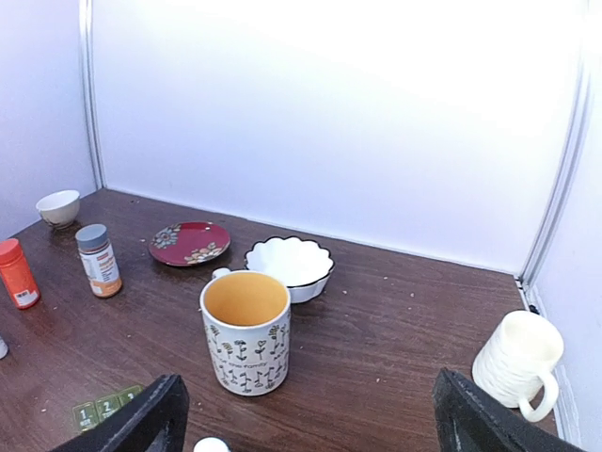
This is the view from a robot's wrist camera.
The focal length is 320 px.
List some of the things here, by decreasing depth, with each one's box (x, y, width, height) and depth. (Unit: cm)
red floral plate: [149, 222, 81, 44]; 58.0 cm
small white bowl: [36, 190, 44, 39]; 56.4 cm
small white bowl: [246, 236, 89, 67]; 52.8 cm
spice bottle: [75, 224, 47, 74]; 39.7 cm
floral mug: [200, 268, 91, 128]; 34.7 cm
white mug: [472, 311, 91, 111]; 27.3 cm

